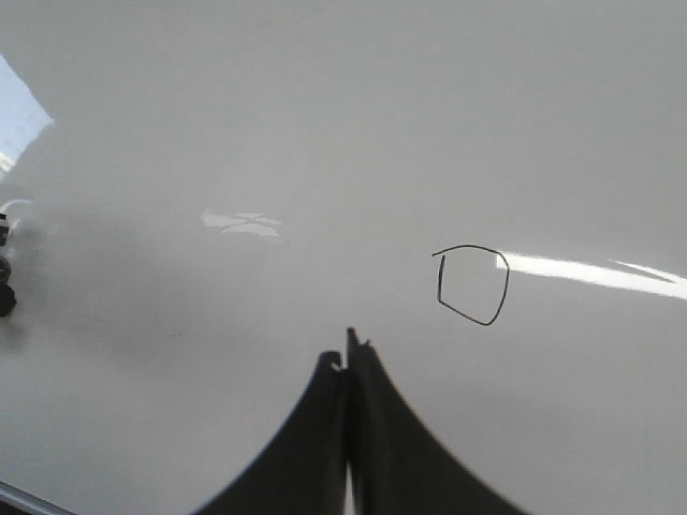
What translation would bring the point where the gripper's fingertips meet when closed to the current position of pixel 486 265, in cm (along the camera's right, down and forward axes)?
(11.2, -1.6, 29.7)

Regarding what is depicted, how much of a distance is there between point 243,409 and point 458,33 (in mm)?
372

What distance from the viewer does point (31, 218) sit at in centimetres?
57.6

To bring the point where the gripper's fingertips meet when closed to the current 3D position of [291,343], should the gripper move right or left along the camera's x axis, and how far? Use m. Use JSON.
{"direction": "left", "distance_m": 0.045}

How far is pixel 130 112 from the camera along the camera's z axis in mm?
551

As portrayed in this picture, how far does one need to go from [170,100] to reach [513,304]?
15.05 inches

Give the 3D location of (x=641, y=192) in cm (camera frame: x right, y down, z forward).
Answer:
(21.7, -3.8, 38.4)

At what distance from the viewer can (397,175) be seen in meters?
0.45

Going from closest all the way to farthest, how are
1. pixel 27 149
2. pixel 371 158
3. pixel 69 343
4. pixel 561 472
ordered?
1. pixel 561 472
2. pixel 371 158
3. pixel 69 343
4. pixel 27 149

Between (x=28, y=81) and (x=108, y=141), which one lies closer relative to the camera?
(x=108, y=141)

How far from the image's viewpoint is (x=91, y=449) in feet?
1.71

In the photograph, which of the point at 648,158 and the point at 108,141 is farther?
the point at 108,141

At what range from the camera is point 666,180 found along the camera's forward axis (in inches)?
14.96

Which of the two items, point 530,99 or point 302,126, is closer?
point 530,99

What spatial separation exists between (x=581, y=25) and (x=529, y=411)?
0.30 meters

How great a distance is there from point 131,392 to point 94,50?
363 millimetres

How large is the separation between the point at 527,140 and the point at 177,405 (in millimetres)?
384

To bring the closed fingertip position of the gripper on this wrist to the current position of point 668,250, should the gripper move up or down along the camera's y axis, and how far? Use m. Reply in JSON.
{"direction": "up", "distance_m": 0.028}

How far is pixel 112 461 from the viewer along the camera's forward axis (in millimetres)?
512

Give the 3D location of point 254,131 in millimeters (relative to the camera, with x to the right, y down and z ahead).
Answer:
(-80, -107, 499)

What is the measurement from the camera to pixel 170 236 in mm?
517

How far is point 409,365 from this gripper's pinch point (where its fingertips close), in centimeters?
31.9

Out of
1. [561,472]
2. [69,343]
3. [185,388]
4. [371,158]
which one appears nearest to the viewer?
[561,472]

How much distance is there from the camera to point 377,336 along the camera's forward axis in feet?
1.43

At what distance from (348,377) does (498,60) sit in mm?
395

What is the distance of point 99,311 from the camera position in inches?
21.06

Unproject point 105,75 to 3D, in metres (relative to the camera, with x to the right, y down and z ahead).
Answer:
(-0.250, -0.181, 0.568)
